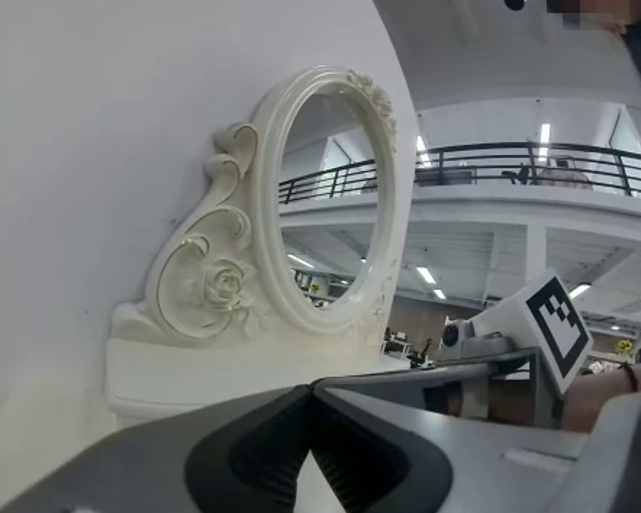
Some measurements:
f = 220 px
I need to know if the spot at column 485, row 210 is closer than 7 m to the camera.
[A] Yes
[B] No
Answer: [A] Yes
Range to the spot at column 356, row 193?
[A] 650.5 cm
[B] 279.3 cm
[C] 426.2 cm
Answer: [C] 426.2 cm
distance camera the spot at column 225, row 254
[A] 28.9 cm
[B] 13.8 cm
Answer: [A] 28.9 cm
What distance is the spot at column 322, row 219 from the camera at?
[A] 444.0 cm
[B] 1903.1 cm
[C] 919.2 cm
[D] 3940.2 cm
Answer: [A] 444.0 cm
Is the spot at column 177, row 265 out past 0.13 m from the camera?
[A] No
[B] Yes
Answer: [B] Yes
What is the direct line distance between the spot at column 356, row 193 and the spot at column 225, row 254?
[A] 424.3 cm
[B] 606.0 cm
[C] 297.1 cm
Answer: [A] 424.3 cm
